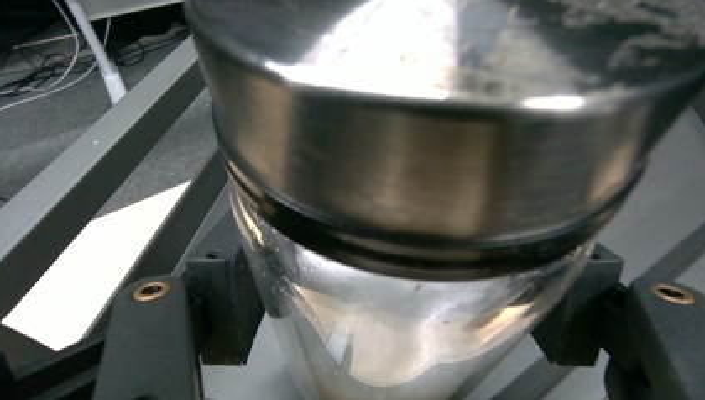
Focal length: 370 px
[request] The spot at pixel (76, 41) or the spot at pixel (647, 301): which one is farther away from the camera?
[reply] the spot at pixel (76, 41)
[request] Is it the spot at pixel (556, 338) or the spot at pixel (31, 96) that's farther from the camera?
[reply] the spot at pixel (31, 96)
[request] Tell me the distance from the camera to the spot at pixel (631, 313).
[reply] about 0.066 m
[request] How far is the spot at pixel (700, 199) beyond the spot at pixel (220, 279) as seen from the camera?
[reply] about 0.120 m
